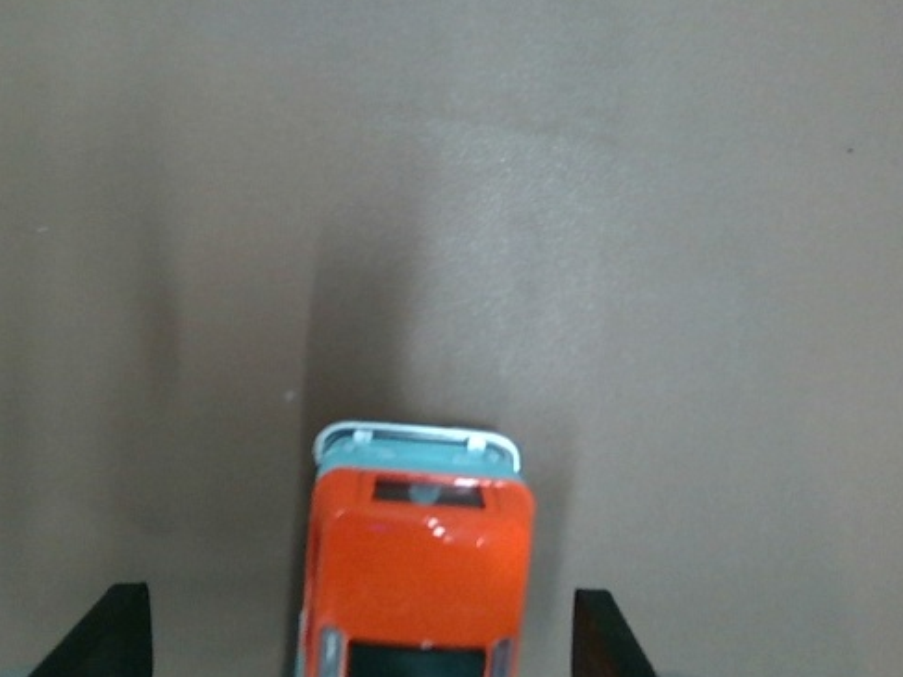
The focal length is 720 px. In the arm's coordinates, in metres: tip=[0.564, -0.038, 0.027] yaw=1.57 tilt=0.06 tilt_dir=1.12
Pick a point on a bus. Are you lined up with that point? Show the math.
Bus: at (416, 629)
Spot straight below the gripper: (369, 607)
Offset right in the picture ≈ 0.009 m
Offset up in the picture ≈ 0.004 m
Picture right, in the arm's axes = (cos(yaw), sin(yaw)) = (cos(1.57), sin(1.57)) = (0.001, 1.000)
Picture up, in the arm's axes = (-sin(yaw), cos(yaw)) = (-1.000, 0.001)
Move = offset right × picture right + offset up × picture up = 0.009 × (0.001, 1.000) + 0.004 × (-1.000, 0.001) = (-0.004, 0.009) m
New position = tip + move = (0.564, -0.038) + (-0.004, 0.009) = (0.560, -0.029) m
Length of the move = √((-0.004)² + 0.009²) = 0.010 m
Lined up (within 0.02 m)? 0.010 < 0.02, so yes
